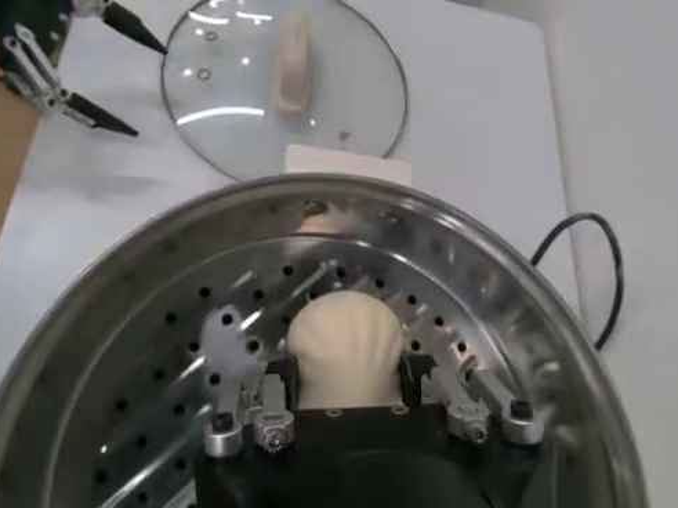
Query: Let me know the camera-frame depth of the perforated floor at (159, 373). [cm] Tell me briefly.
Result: Approximately 25.6 centimeters.
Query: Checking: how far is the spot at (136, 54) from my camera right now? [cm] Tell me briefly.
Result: Estimated at 50.2 centimeters.
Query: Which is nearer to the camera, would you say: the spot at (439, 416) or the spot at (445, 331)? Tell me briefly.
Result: Going with the spot at (439, 416).
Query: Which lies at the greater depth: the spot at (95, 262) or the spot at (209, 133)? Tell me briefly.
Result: Probably the spot at (209, 133).
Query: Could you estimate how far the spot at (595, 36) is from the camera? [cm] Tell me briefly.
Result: About 52.5 centimeters.
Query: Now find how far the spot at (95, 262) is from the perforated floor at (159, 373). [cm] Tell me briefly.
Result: Around 8.7 centimeters.
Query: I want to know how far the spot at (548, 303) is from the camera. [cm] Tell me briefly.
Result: 24.7 centimeters.
